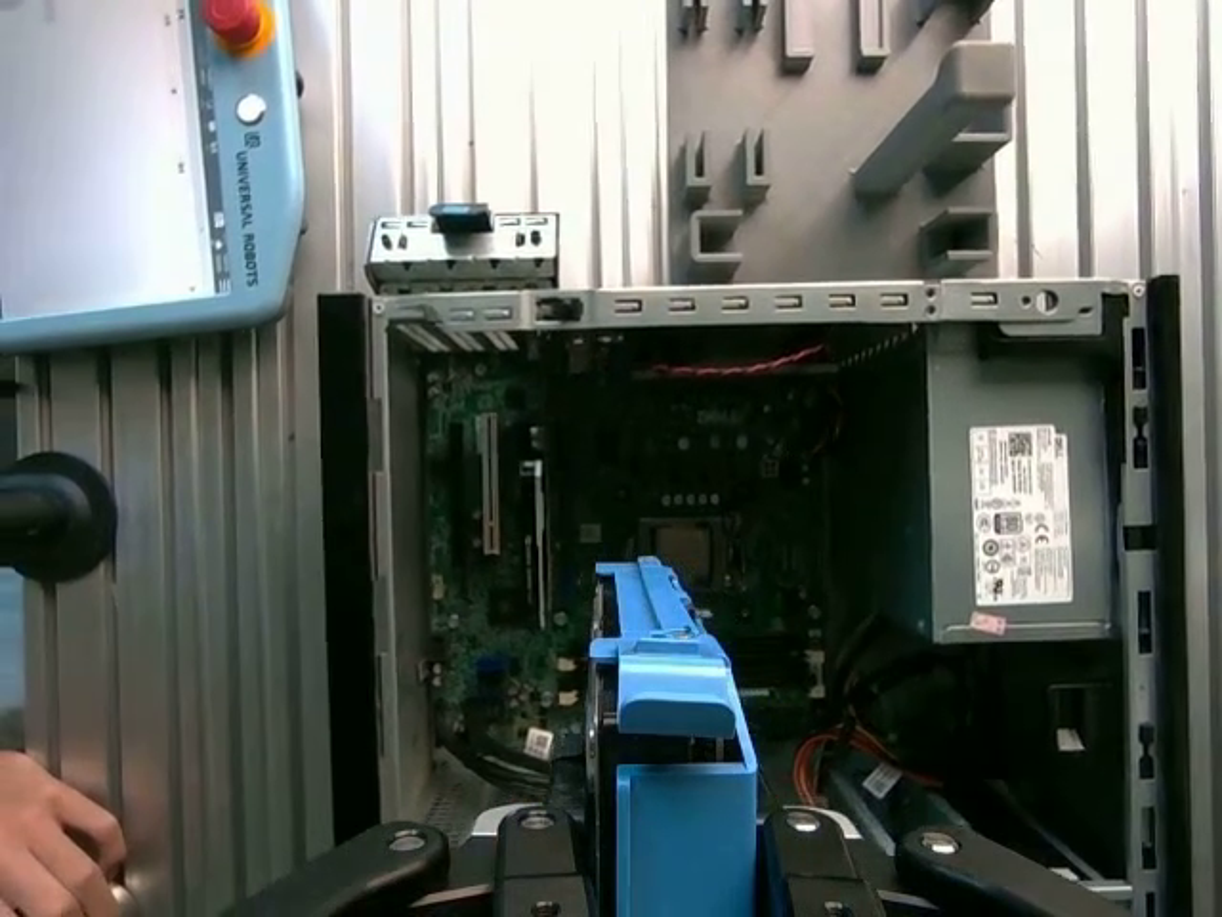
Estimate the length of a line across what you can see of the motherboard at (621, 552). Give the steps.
Physical span ~ 24.7 cm
Opposite edges: (428, 556), (827, 549)
Span in pixels = sqrt((827 - 428)**2 + (556 - 549)**2) = 399 px
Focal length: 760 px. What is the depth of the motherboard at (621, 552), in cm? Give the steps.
Depth = focal length * physical span / span in pixels = 760 * 24.7 / 399 = 47.0 cm
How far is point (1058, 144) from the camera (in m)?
0.486
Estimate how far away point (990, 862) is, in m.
0.100
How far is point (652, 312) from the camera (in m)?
0.310
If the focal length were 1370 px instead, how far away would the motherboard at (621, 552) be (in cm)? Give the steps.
Depth = focal length * physical span / span in pixels = 1370 * 24.7 / 399 = 84.8 cm
